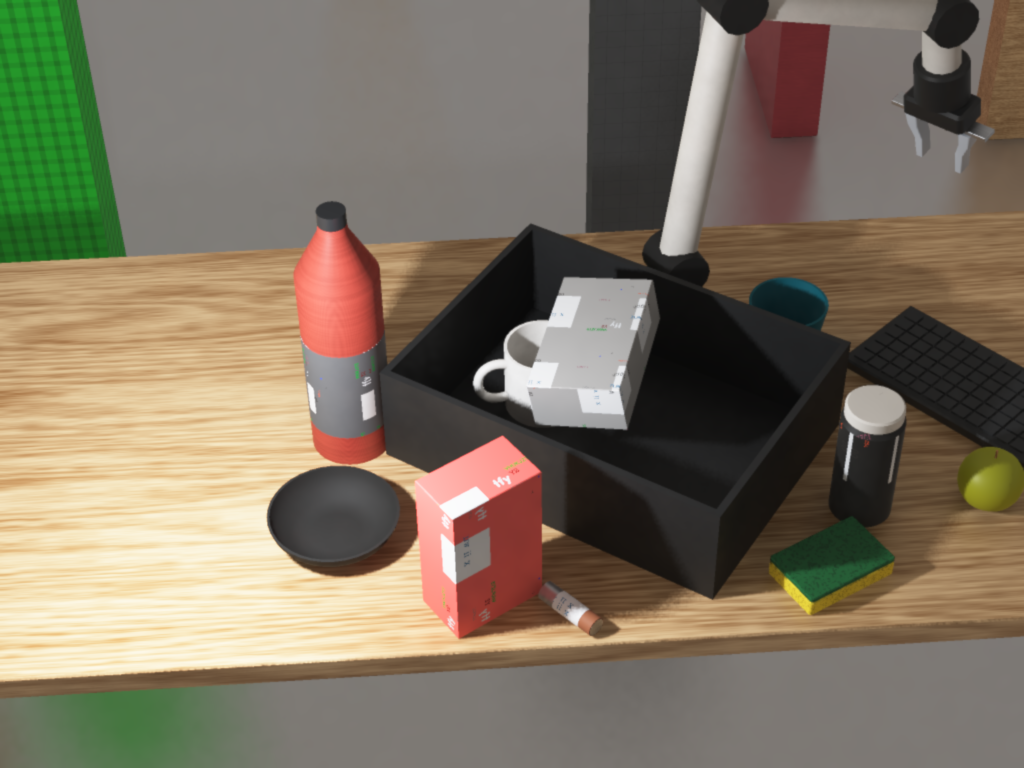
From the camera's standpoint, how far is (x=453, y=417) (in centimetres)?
193.0

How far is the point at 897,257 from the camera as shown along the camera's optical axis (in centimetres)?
227.6

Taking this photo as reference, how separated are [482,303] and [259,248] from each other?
1.814m

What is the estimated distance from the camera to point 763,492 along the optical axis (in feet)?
6.215

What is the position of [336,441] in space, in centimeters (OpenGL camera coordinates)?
(-18.8, -6.2, -200.2)

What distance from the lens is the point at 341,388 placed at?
1948 millimetres

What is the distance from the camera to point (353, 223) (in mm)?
3885

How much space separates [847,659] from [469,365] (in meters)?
1.169

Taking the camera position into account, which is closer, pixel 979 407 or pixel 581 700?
pixel 979 407

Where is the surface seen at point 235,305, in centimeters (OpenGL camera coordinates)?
(-33.0, 9.4, -222.5)

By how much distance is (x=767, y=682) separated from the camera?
2.980 meters

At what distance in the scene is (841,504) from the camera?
192.9 centimetres

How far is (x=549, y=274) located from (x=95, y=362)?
1.751ft

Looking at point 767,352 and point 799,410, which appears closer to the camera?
point 799,410

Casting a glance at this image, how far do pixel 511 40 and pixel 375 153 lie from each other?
541 millimetres

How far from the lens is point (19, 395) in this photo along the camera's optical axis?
2113mm

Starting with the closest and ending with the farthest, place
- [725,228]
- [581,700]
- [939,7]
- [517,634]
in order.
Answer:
[517,634] < [939,7] < [725,228] < [581,700]
